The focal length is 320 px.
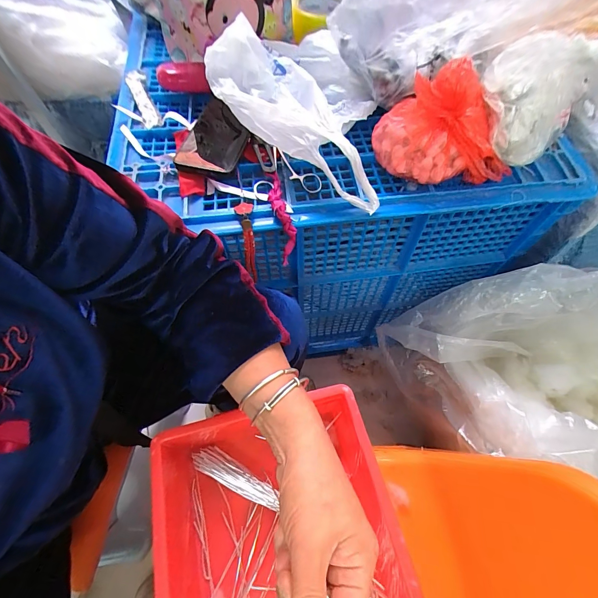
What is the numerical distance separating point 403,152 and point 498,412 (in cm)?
39.2

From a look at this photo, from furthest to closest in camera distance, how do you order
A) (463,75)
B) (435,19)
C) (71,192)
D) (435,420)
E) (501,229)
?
(435,420) → (501,229) → (435,19) → (463,75) → (71,192)

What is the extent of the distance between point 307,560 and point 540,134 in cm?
50.2

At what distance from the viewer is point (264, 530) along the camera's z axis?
398 mm

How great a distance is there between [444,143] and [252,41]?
27.0cm

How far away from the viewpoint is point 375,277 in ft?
1.799

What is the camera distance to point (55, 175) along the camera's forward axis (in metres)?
0.228

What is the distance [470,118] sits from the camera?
39.6 centimetres

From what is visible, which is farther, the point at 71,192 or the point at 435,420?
the point at 435,420

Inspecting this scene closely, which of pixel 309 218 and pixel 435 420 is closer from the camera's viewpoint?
pixel 309 218

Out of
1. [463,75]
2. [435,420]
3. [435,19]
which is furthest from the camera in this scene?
[435,420]

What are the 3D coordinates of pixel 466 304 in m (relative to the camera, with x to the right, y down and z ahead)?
(0.260, 0.008, 0.488)

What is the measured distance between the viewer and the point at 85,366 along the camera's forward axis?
0.303 meters

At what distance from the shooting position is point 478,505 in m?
0.331

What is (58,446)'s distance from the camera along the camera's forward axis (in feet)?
0.993

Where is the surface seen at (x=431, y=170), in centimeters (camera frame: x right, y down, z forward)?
(16.6, -15.9, 39.5)

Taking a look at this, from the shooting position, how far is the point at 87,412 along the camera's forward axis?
0.328 metres

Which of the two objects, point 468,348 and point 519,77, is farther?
point 468,348

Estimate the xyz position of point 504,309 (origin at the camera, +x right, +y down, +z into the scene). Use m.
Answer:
(0.304, 0.016, 0.463)

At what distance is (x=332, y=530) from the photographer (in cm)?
21.5

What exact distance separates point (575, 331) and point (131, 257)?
641 mm

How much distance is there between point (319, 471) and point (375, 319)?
1.702 ft

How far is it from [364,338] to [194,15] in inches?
26.81
